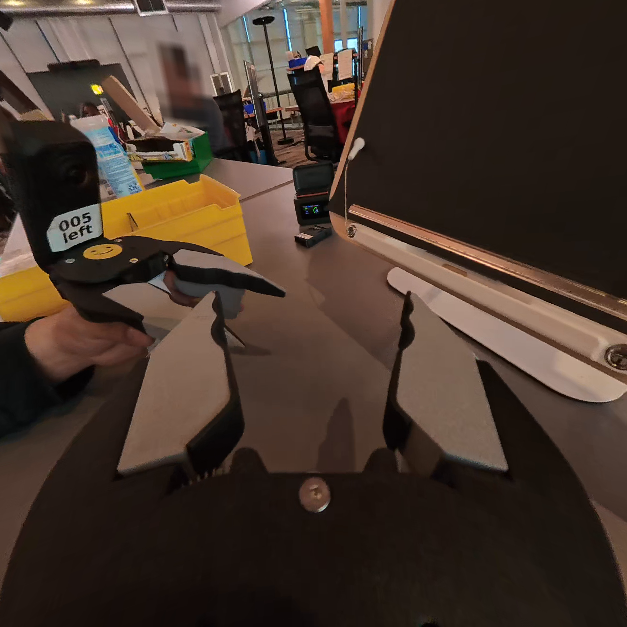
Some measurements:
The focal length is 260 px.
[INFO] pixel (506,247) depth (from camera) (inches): 6.4
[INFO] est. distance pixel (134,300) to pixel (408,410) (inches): 7.1
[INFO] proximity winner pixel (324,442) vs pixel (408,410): pixel (408,410)
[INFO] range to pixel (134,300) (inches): 6.9
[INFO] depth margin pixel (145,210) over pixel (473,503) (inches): 16.2
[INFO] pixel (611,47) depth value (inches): 5.1
